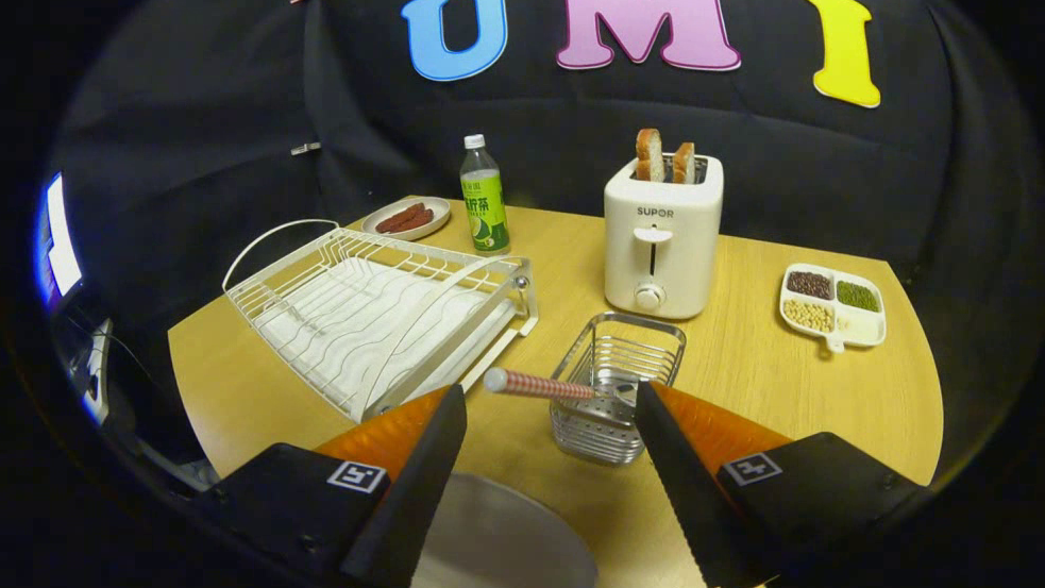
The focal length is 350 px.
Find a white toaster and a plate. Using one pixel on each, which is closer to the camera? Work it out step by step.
White toaster: pixel (663, 217), depth ≈ 31.9 cm
Plate: pixel (437, 203), depth ≈ 76.0 cm
Compare the depths: 31.9 < 76.0
Answer: white toaster
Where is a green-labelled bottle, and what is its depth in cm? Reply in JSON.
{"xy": [479, 174], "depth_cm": 48.8}
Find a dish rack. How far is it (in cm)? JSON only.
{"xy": [375, 309], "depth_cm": 42.2}
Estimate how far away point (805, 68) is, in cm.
41.5
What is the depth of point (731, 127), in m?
0.540
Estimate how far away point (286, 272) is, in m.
0.532
